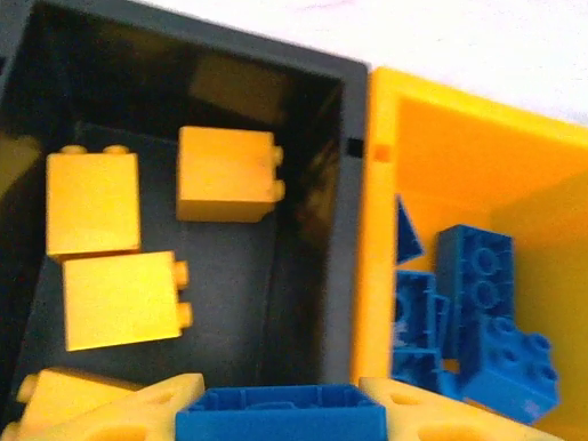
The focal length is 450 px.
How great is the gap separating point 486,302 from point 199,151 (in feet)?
0.486

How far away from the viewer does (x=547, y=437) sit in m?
0.066

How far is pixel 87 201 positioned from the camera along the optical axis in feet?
0.538

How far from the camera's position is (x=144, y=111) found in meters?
0.185

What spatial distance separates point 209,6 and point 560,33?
241 millimetres

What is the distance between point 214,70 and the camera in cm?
15.9

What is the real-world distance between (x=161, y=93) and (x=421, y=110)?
99 millimetres

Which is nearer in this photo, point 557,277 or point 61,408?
point 61,408

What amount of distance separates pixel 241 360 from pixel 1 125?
0.128 m

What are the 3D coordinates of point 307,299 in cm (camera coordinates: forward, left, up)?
(15.0, -0.5, -2.7)

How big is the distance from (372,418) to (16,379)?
16.2 cm

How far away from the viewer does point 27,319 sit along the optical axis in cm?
17.5

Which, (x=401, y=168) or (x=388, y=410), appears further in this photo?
(x=401, y=168)

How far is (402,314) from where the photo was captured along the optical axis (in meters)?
0.175

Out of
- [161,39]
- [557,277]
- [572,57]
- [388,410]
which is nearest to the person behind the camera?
[388,410]

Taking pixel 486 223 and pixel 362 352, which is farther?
pixel 486 223

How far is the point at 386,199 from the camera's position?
0.489 feet

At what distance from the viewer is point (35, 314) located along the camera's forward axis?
0.581 feet

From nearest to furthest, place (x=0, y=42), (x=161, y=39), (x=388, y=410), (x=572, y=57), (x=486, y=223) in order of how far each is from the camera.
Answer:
(x=388, y=410)
(x=0, y=42)
(x=161, y=39)
(x=486, y=223)
(x=572, y=57)

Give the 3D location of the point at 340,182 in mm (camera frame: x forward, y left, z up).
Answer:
(146, -15, 12)

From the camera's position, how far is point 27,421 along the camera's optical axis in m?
0.141

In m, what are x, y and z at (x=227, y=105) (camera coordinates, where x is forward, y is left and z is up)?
(0.179, 0.026, 0.046)

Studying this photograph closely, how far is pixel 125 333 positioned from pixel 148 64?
95mm
